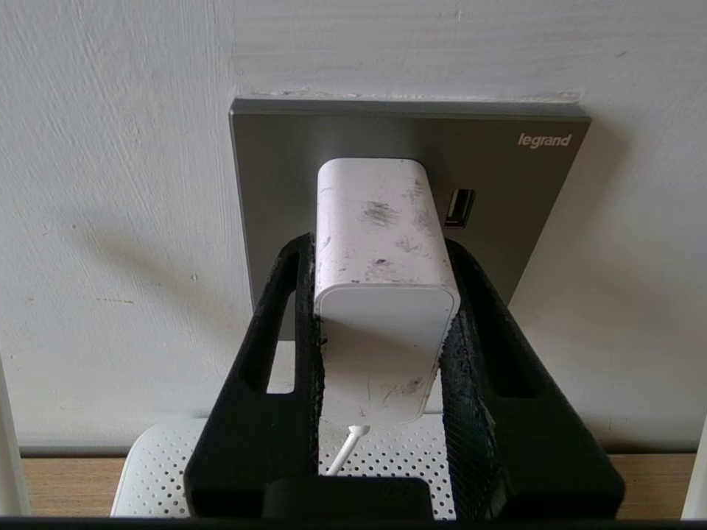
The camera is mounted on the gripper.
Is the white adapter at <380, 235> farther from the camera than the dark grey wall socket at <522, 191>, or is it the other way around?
The dark grey wall socket.

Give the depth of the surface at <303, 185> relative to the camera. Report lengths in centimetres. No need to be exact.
13 centimetres.

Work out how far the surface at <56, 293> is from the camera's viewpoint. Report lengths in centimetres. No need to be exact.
16 centimetres.

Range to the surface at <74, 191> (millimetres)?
134 millimetres.

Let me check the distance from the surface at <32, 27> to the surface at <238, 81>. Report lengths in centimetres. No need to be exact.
5 centimetres.

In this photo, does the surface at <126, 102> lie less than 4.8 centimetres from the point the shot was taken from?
No.

